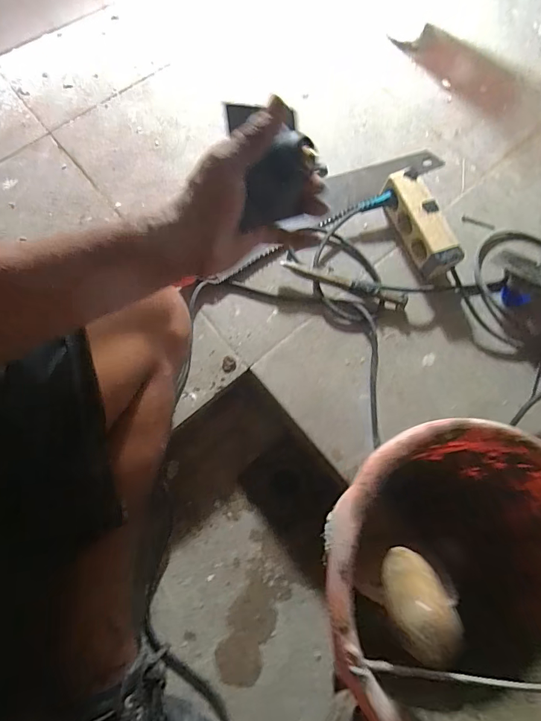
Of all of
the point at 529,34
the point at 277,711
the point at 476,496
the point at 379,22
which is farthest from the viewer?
the point at 379,22

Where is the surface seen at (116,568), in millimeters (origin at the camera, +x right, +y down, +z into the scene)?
(-177, 235, 482)

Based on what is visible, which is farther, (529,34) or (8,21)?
(529,34)

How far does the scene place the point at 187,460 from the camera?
23.74 inches

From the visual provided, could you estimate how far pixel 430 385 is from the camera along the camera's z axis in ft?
1.909

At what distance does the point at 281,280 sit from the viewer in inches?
23.64

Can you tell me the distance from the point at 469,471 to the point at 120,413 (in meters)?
0.356

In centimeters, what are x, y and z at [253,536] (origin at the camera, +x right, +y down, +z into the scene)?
(-2.7, 24.5, 60.8)

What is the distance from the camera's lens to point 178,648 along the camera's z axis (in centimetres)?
56.6

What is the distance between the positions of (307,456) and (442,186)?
481mm

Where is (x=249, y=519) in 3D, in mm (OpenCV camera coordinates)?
(-32, 225, 613)

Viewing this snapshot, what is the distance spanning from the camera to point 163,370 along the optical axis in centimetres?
43.1

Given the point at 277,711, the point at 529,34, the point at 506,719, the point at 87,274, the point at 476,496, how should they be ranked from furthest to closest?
1. the point at 529,34
2. the point at 277,711
3. the point at 476,496
4. the point at 506,719
5. the point at 87,274

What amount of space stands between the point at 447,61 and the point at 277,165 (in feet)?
2.108

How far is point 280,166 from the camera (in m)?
0.318

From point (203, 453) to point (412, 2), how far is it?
1.160 m

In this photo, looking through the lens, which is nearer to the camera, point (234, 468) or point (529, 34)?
point (234, 468)

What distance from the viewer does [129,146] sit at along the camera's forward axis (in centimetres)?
62.7

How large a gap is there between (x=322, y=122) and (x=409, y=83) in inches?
7.49

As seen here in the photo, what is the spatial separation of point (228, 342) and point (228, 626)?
375 mm

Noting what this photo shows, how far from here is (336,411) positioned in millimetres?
564

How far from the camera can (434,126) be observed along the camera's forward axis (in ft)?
2.266

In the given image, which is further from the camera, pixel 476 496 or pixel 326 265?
pixel 326 265
